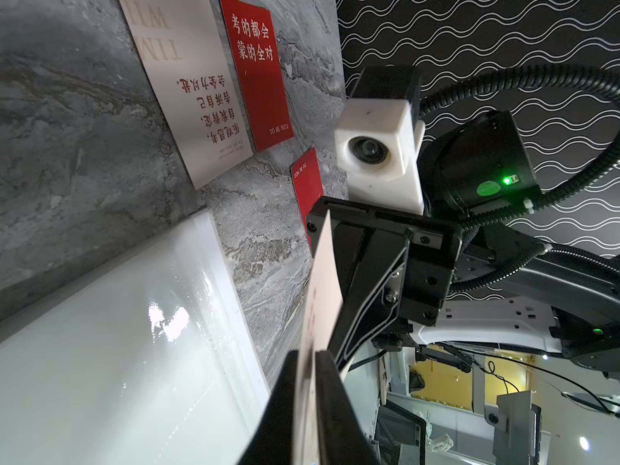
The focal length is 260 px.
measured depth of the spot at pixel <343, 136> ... 12.4 cm
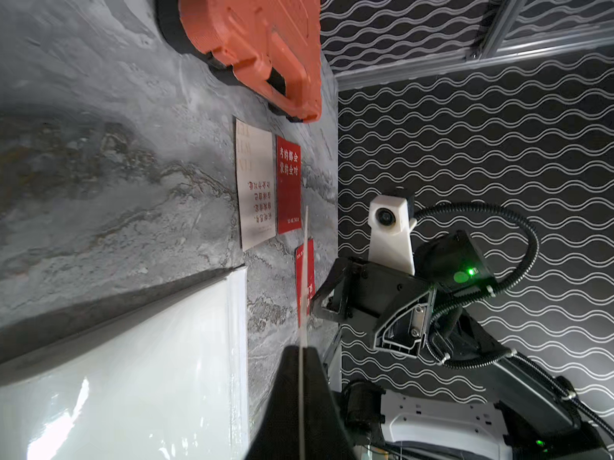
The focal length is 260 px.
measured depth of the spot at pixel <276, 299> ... 40.2 cm
